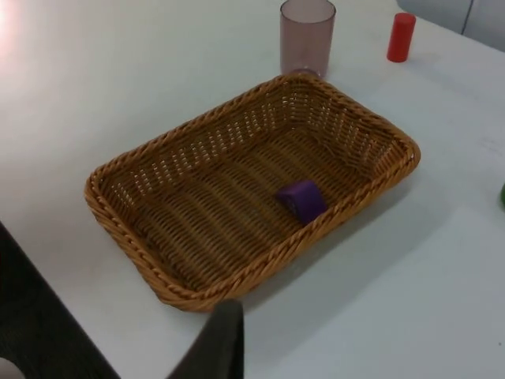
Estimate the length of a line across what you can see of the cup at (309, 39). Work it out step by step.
True span ≈ 6.3 cm
Edges: (281, 39), (331, 39)
Apparent span = 331 − 281 = 50 px
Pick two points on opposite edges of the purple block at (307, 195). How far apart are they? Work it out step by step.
True span ≈ 3.5 cm
Edges: (290, 209), (318, 188)
Apparent span = √((318 − 290)² + (209 − 188)²) = 35 px
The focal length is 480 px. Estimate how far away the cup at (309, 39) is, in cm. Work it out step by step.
Depth = focal length × true span / apparent span = 480 × 6.3 / 50 = 60.5 cm
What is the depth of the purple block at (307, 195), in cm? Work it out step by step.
Depth = focal length × true span / apparent span = 480 × 3.5 / 35 = 48.0 cm
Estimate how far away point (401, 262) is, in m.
0.46
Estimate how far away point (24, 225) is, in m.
0.51
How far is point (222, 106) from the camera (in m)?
0.53
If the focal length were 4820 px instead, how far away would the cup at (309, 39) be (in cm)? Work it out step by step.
Depth = focal length × true span / apparent span = 4820 × 6.3 / 50 = 607.3 cm
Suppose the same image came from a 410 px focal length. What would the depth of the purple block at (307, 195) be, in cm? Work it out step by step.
Depth = focal length × true span / apparent span = 410 × 3.5 / 35 = 41.0 cm
